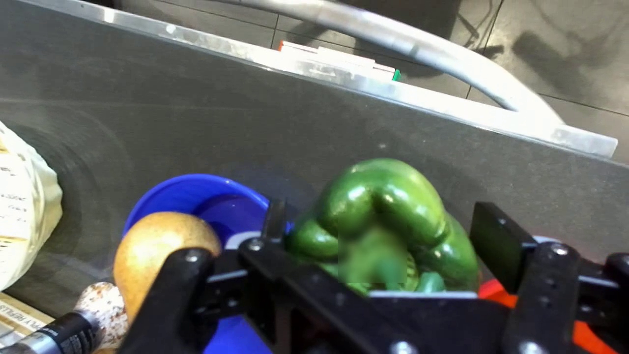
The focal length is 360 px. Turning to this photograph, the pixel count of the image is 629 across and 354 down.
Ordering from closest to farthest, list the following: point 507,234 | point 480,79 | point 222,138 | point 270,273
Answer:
point 270,273 < point 507,234 < point 222,138 < point 480,79

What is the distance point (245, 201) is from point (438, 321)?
19.9cm

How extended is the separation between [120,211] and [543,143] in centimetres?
31.8

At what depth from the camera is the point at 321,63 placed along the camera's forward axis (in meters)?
0.28

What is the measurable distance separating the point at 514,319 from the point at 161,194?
224 millimetres

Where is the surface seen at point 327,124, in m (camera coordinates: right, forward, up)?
(0.008, 0.245, 0.036)

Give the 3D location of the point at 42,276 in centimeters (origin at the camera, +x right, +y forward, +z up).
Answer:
(-25.9, 34.4, -9.4)

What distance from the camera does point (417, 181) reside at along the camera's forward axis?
0.459 ft

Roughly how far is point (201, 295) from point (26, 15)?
1.093 ft

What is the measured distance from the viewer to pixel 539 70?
0.99 meters

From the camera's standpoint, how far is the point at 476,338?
8.2cm

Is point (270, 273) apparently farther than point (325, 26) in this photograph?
No

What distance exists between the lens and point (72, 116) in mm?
303

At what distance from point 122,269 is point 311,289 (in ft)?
0.58

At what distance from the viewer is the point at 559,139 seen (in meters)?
0.22

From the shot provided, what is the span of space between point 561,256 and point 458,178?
4.69 inches

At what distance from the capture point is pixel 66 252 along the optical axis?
332 mm

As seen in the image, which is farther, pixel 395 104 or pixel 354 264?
pixel 395 104

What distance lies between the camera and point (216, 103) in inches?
10.38

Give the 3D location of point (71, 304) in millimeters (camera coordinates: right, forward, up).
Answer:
(-230, 341, -120)

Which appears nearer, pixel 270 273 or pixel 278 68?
pixel 270 273

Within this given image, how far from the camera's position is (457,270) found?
13.4 cm

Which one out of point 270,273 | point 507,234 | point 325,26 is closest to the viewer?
point 270,273
